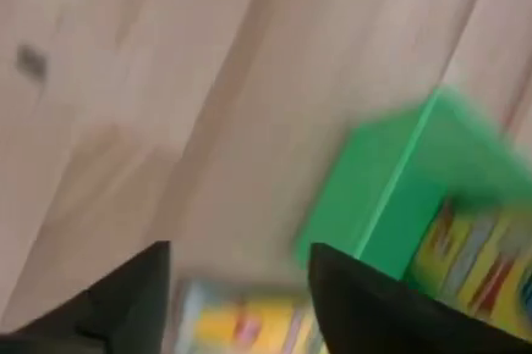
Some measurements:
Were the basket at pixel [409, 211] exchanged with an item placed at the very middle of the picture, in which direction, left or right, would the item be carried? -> right
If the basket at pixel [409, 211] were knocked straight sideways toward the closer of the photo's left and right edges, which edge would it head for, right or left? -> right
